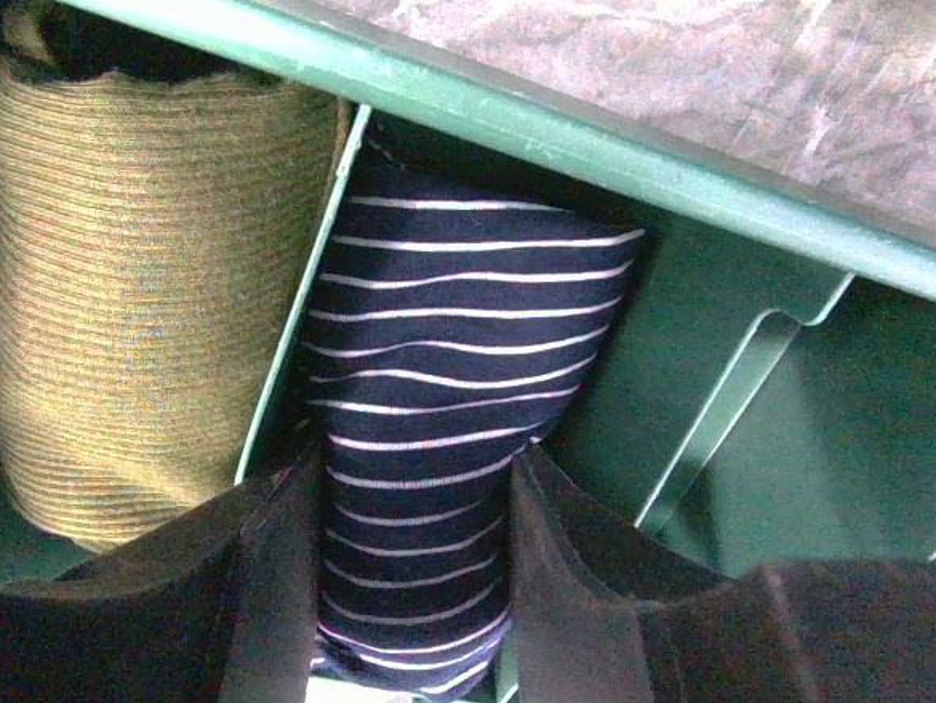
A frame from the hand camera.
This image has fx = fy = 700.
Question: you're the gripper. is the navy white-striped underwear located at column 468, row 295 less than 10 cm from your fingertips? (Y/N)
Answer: Y

